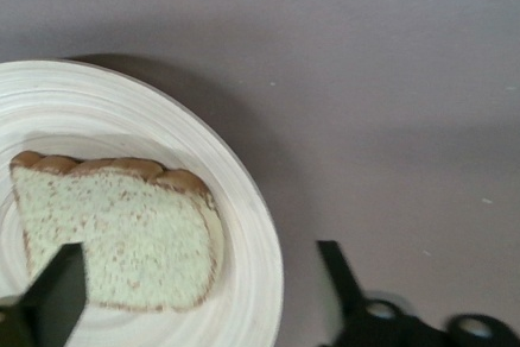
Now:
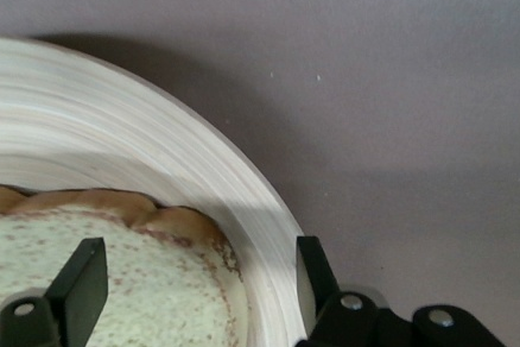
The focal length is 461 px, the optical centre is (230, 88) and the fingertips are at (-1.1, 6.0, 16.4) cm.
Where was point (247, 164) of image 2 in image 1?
[222, 144]
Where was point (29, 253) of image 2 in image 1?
[81, 199]
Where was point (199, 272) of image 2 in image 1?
[190, 209]
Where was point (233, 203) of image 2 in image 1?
[211, 166]
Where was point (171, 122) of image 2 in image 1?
[172, 115]
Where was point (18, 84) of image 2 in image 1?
[75, 90]
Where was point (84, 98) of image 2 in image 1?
[116, 99]
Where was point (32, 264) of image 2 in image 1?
[83, 206]
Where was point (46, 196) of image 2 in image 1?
[92, 162]
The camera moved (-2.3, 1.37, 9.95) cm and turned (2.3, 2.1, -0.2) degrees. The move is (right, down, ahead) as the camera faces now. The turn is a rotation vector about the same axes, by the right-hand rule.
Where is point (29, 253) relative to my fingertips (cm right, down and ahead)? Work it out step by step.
In image 1: (81, 199)
Lens distortion: small
With the camera's turn undone = (81, 199) rotated by (-2.3, -2.1, 0.2) degrees = (60, 220)
Parallax in y = 220 - 253 = -33 px
Pixels from centre = 220 - 88 = 132 px
Depth = (focal length × move down - pixels from centre × move ahead) / parallax = (461 × 1.37 - 132 × 9.95) / (-33) = (631.57 - 1313.4) / (-33) = -681.83 / (-33) = 20.7 cm
Right of the camera ≈ -9.2 cm
Down from the camera ≈ 7.5 cm
From the fingertips = (right, down, depth) - fingertips = (-9.2, 7.5, 20.7) - (-1.1, 6.0, 16.4) = (-8.1, 1.5, 4.3) cm
If I closed now, would that point be between the fingertips? no
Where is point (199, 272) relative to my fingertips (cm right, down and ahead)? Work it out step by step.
In image 1: (190, 209)
Lens distortion: small
With the camera's turn undone = (190, 209) rotated by (-2.3, -2.1, 0.2) degrees = (172, 229)
Parallax in y = 229 - 272 = -43 px
Pixels from centre = 229 - 88 = 141 px
Depth = (focal length × move down - pixels from centre × move ahead) / parallax = (461 × 1.37 - 141 × 9.95) / (-43) = (631.57 - 1402.95) / (-43) = -771.38 / (-43) = 17.9 cm
Right of the camera = (x - centre x) × depth / focal length = (199 - 230) × 17.9 / 461 = -1.2 cm
Down from the camera = (y - centre y) × depth / focal length = (272 - 88) × 17.9 / 461 = 7.1 cm
From the fingertips = (right, down, depth) - fingertips = (-1.2, 7.1, 17.9) - (-1.1, 6.0, 16.4) = (-0.1, 1.1, 1.5) cm
If I closed now, would that point be between the fingertips? maybe
